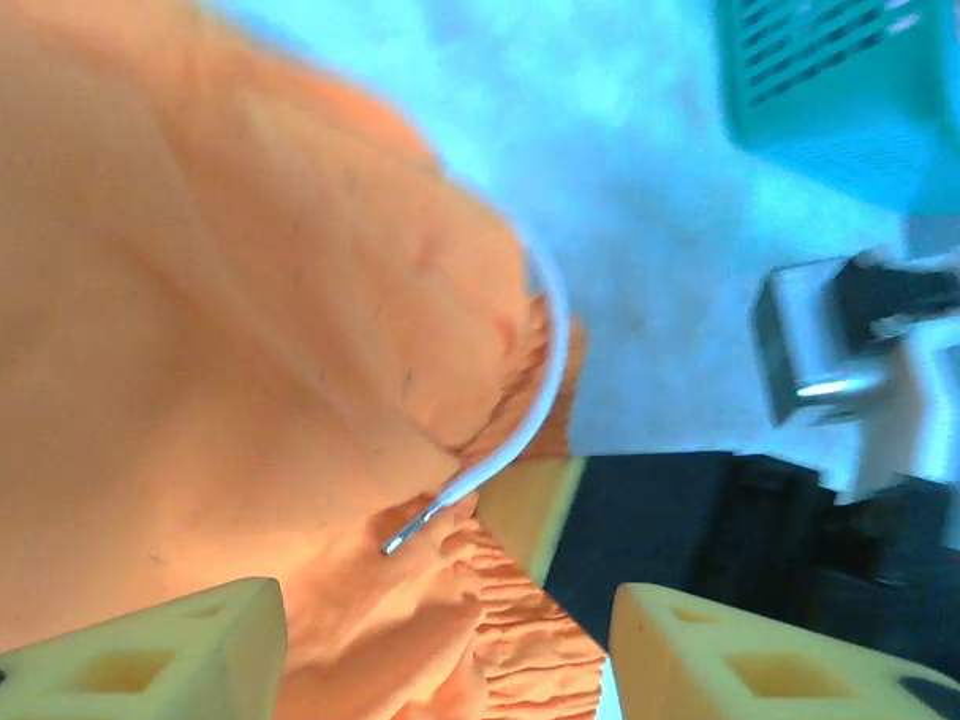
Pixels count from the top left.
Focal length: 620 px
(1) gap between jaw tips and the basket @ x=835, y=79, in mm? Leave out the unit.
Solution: 313
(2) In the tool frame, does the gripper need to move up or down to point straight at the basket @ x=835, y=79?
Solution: up
